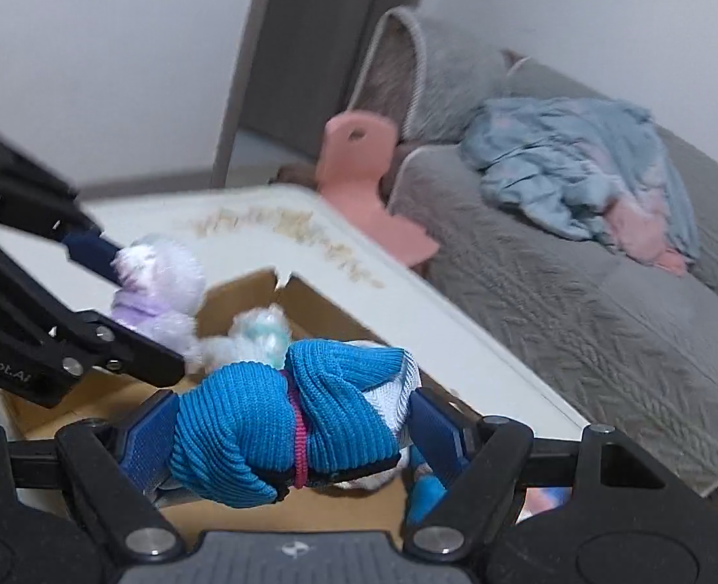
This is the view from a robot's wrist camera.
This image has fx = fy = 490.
### From the camera, how far is the surface at column 462, row 156 (mm)? A rough figure will do.
1313

### How far off is the box @ column 244, row 298 from whoever took this picture (mm)? A rough figure will do.
350

### Which is nearer in depth, the surface at column 235, row 126 or the surface at column 123, row 411?
surface at column 123, row 411

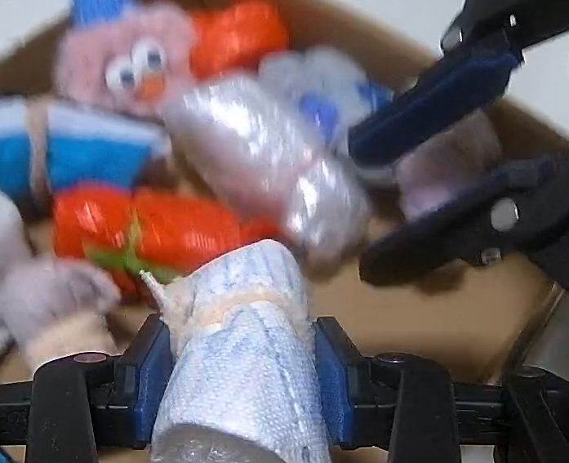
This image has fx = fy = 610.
### From the camera, how far is the surface at column 430, row 429 (mm)? A rough figure will do.
84

### How far off is the surface at column 504, row 196 from whoever took this picture (mm)? A rough figure will do.
135

### Which is nearer in depth, the surface at column 24, row 282 or the surface at column 19, row 152?
surface at column 24, row 282

